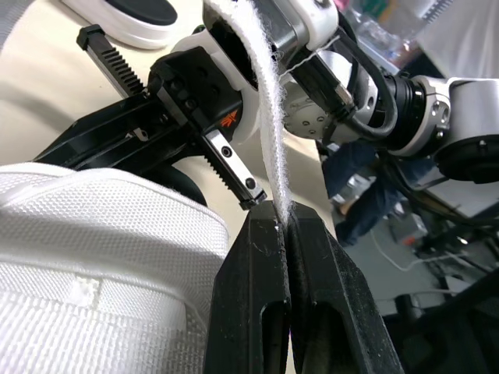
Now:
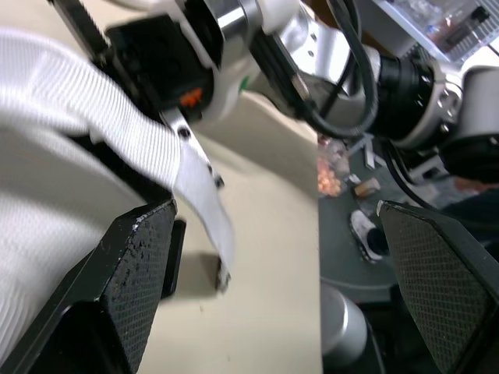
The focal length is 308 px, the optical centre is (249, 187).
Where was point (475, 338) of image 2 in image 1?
on the gripper
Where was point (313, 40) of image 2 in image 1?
hidden
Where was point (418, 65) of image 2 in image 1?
[409, 81]
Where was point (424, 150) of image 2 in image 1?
[421, 155]
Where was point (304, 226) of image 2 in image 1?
hidden
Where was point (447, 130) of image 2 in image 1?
[441, 136]
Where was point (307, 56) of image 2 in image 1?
hidden
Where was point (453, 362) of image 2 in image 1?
on the gripper
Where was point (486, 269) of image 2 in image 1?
on the gripper
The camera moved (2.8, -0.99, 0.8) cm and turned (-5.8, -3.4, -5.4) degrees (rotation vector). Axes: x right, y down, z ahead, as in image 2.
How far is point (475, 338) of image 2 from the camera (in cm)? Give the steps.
In image 1: it moves with the camera, so can't triangulate
Depth ≈ 6.0 cm
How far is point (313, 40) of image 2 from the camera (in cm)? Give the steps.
In image 1: hidden, so can't triangulate
Depth ≈ 21.0 cm
